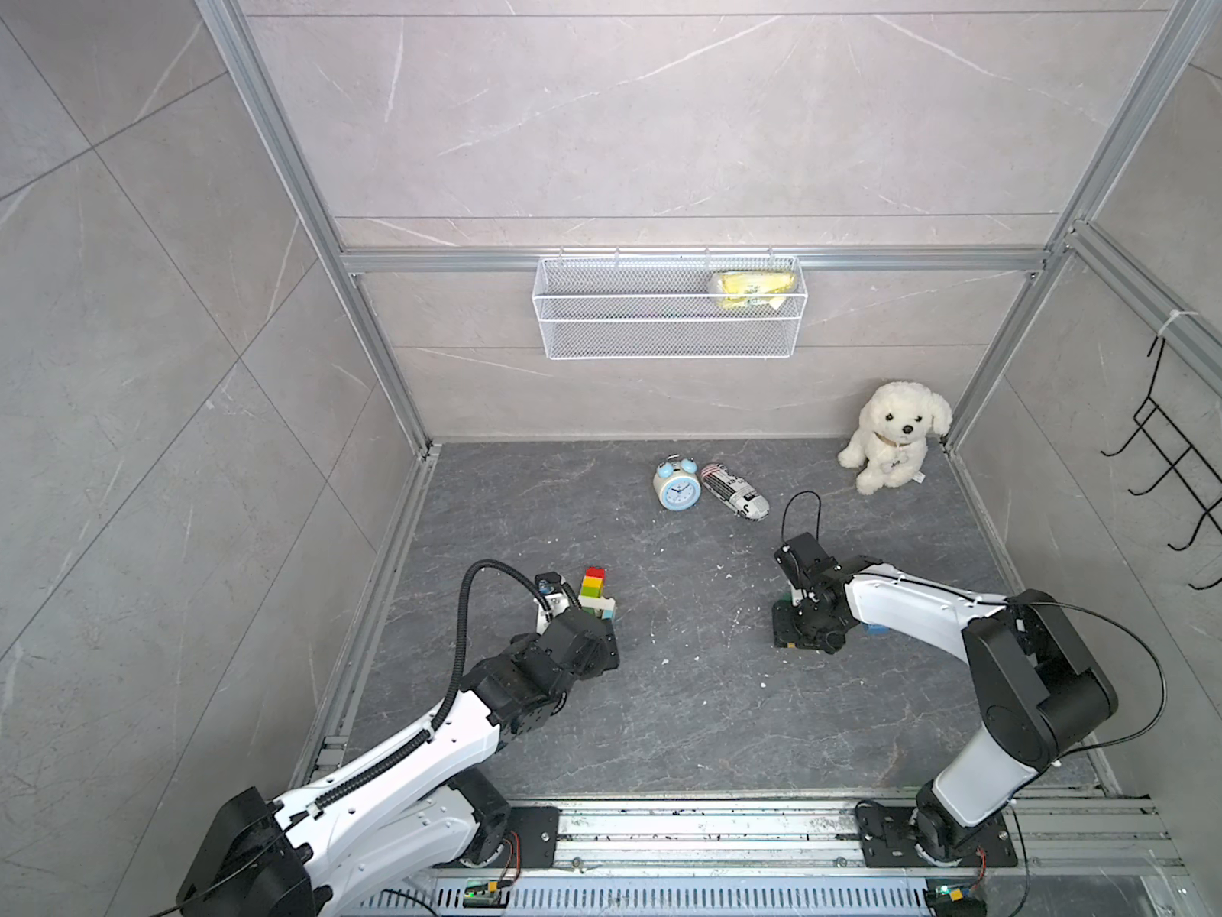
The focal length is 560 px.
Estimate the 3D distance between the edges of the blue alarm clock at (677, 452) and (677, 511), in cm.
11.7
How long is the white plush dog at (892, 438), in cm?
23.7
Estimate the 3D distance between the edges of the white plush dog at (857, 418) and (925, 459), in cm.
16.9
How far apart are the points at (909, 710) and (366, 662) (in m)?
0.883
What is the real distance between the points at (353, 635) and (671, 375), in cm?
77.1
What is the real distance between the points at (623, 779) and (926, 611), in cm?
49.8
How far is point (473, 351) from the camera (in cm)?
109.3
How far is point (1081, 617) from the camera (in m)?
0.920
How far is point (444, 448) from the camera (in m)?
1.230
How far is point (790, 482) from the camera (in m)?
1.156
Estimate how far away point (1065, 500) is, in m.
0.944
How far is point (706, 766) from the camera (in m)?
0.812
